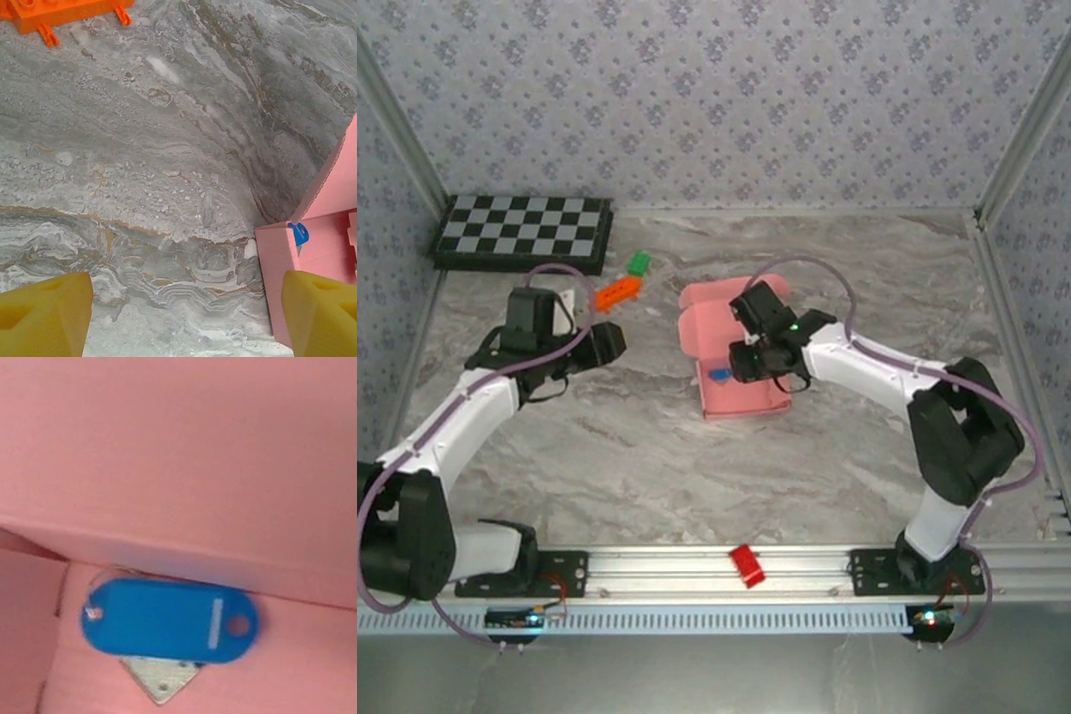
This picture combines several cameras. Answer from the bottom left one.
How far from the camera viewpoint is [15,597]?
0.522ft

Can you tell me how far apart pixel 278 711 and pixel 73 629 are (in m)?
0.065

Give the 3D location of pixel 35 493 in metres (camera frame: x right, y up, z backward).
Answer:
(-0.030, 0.009, -0.134)

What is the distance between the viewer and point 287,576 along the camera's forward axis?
0.442 feet

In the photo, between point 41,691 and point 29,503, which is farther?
point 41,691

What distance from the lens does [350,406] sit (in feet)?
0.316

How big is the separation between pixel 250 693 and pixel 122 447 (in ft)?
0.266

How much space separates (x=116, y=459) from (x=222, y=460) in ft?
0.071

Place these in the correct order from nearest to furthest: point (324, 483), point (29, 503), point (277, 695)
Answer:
point (324, 483) < point (29, 503) < point (277, 695)

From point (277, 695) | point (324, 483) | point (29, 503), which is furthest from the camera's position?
point (277, 695)

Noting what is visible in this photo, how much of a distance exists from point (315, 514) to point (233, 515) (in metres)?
0.017

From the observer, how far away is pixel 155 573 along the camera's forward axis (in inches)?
6.67

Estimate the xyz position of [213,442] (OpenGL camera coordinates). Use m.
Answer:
(0.007, 0.017, -0.110)

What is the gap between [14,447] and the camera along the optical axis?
0.126 m

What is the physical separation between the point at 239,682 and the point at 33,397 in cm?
9.2

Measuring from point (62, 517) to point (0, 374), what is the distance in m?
0.035

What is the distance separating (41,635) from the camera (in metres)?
0.172

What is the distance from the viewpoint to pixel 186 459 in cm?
11.4

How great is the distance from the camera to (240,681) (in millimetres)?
163

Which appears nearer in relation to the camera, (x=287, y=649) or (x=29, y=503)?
(x=29, y=503)

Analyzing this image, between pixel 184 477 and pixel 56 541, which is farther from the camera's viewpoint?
pixel 56 541

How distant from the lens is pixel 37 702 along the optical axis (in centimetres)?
17.4

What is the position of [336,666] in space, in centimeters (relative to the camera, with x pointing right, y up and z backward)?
(4.3, -3.6, -15.6)
